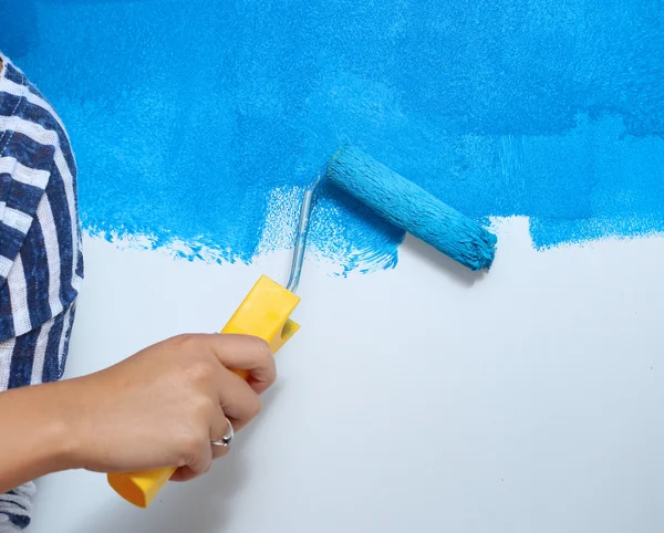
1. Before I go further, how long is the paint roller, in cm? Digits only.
24.9
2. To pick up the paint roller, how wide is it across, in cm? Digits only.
10.7
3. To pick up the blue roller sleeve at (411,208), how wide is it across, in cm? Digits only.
2.5
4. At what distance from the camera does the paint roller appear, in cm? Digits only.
61.2
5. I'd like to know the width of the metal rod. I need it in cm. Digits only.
0.6
